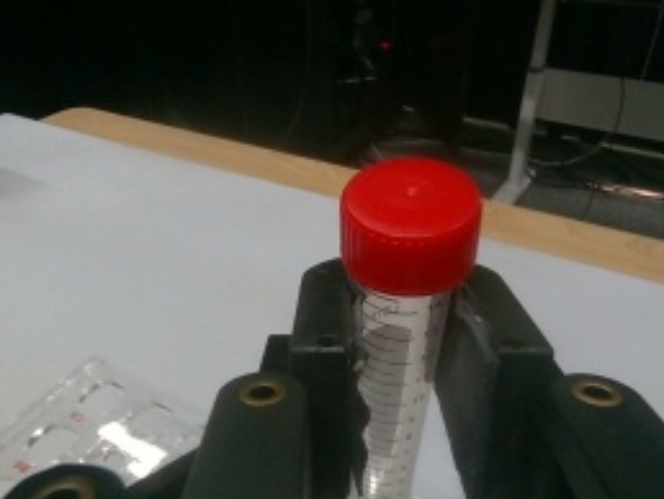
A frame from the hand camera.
In the real world, how wide is the red cap at [413, 199]?

Around 0.6 inches

At what distance from the camera does the red cap at [413, 199] appear?

Around 2.7 inches

